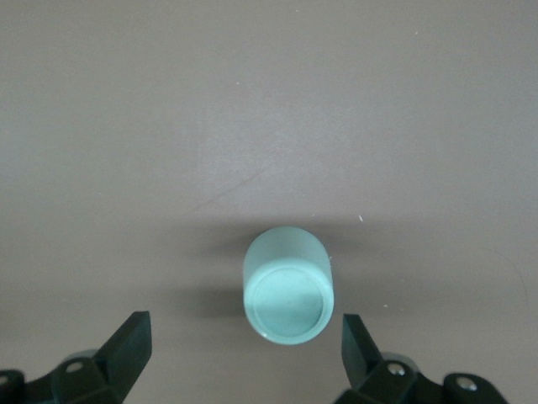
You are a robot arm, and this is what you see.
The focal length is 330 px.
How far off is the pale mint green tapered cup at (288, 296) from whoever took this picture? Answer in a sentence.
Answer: Looking through the camera, the pale mint green tapered cup at (288, 296) is about 20.0 cm away.
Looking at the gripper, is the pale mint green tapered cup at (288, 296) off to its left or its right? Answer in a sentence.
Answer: Horizontally, the pale mint green tapered cup at (288, 296) is offset from the gripper to the right.
